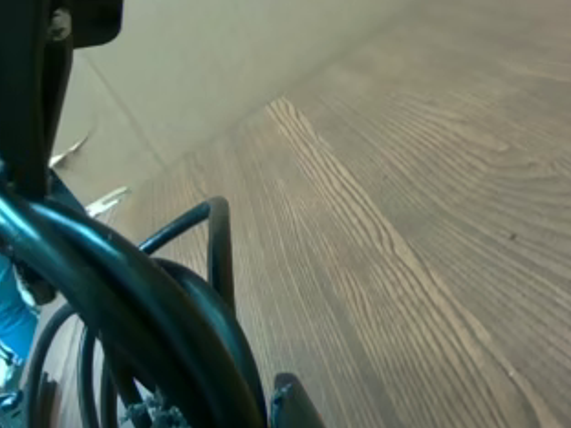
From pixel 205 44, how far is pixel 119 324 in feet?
2.854

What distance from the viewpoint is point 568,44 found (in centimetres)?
60.3

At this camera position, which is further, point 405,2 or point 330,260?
point 405,2

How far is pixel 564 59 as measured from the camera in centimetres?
58.3

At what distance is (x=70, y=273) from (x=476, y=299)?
1.194ft

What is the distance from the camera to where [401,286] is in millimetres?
453

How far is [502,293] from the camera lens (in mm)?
398

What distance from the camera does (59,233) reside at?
82 mm

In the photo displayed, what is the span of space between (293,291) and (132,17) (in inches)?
21.53

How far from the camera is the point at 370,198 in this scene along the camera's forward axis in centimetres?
56.8

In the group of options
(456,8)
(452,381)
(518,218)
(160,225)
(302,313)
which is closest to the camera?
(452,381)

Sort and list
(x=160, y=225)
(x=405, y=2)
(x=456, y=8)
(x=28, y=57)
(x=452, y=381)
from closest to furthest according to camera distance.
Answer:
(x=28, y=57) → (x=452, y=381) → (x=160, y=225) → (x=456, y=8) → (x=405, y=2)

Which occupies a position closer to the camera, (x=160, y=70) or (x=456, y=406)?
(x=456, y=406)

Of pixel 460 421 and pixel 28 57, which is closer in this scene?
pixel 28 57

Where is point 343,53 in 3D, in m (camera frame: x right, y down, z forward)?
(0.091, -0.256, 0.944)

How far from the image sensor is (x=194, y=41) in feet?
2.929

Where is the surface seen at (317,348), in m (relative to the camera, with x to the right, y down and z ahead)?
(0.023, 0.099, 0.448)

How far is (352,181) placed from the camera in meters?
0.612

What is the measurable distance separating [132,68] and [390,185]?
1.647 ft

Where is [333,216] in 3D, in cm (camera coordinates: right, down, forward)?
(4.6, 0.2, 57.8)

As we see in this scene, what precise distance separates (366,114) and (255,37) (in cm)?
28.3

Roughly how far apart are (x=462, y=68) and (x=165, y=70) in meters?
0.446

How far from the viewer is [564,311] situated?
0.362 metres
